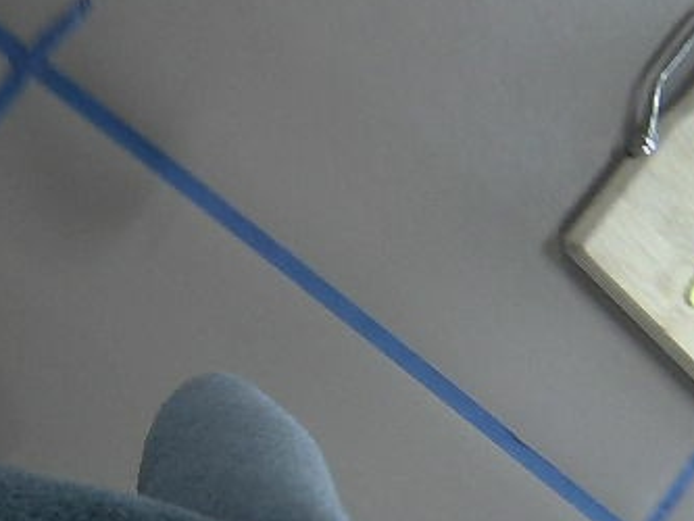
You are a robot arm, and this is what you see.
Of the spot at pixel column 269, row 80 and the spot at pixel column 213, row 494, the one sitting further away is the spot at pixel column 269, row 80.
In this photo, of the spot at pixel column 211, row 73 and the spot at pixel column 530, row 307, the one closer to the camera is the spot at pixel column 211, row 73.
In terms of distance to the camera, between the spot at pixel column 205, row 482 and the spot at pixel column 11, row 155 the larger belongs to the spot at pixel column 11, row 155.
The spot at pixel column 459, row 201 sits 474 millimetres from the camera.
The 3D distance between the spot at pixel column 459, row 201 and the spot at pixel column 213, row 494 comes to 289 millimetres.
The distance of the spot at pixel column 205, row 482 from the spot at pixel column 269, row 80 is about 256 millimetres.
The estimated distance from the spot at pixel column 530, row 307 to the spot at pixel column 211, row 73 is 196 millimetres.
